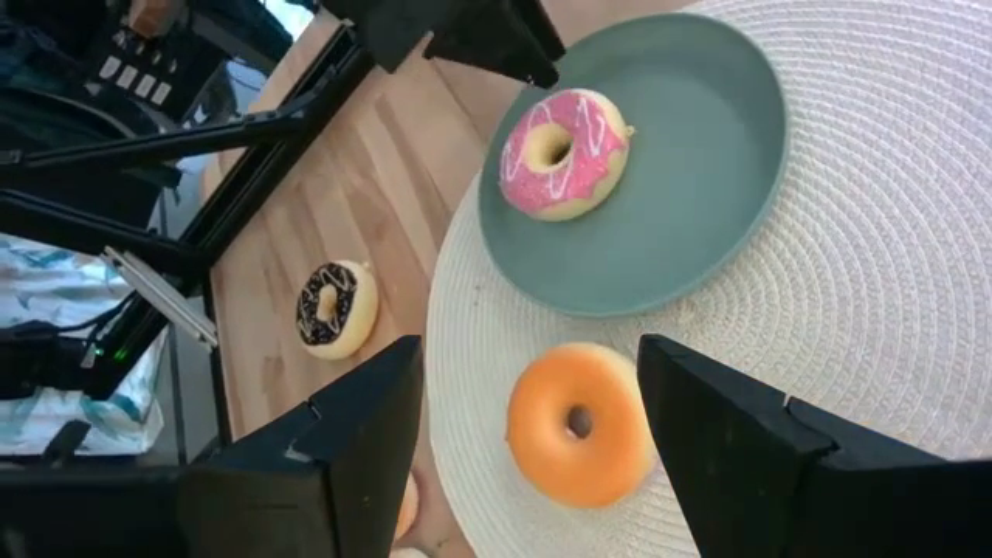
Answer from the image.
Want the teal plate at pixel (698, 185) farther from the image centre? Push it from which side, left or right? Left
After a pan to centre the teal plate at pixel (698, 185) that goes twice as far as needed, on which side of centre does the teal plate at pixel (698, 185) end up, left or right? Left
